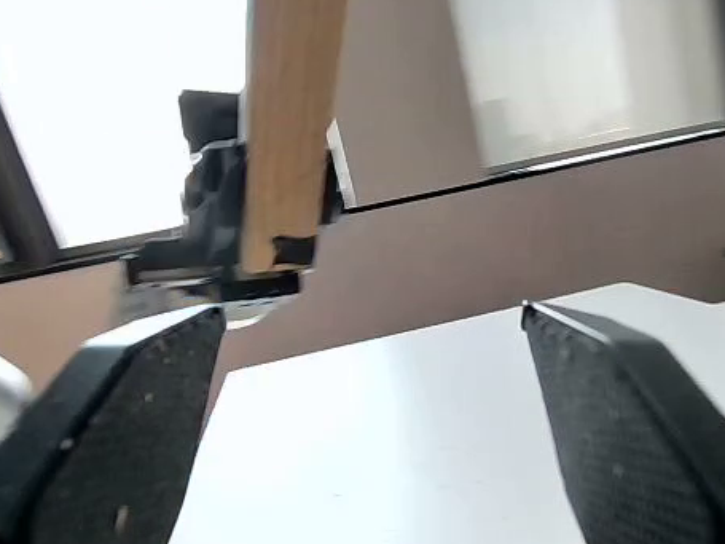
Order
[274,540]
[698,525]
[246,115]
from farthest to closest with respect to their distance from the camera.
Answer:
[274,540], [246,115], [698,525]

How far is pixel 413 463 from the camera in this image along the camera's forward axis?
47.0 cm

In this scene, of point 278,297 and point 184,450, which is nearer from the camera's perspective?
point 184,450

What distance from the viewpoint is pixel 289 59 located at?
199 millimetres

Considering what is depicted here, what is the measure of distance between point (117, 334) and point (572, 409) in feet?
0.25

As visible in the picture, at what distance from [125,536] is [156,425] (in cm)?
1.5

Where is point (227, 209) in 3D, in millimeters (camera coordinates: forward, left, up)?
(233, 63, 29)

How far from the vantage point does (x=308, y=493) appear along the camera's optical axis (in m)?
0.46

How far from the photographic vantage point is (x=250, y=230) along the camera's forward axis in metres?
0.23

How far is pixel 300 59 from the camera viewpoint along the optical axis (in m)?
0.20

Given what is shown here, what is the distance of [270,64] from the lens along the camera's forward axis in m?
0.20

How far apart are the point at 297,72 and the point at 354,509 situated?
1.209ft

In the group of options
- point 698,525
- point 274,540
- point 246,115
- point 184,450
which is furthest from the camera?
point 274,540

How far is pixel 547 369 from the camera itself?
0.295 feet

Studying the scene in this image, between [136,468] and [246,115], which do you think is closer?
[136,468]

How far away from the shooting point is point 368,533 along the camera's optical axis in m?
0.39

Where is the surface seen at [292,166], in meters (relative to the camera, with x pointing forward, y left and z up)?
(0.222, 0.031, 0.047)

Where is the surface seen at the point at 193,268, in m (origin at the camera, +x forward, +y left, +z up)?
(0.251, 0.085, 0.001)

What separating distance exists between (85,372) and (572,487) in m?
0.08

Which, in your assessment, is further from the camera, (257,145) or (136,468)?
(257,145)

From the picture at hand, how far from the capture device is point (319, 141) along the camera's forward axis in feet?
0.72

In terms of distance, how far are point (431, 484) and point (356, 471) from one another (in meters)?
0.09
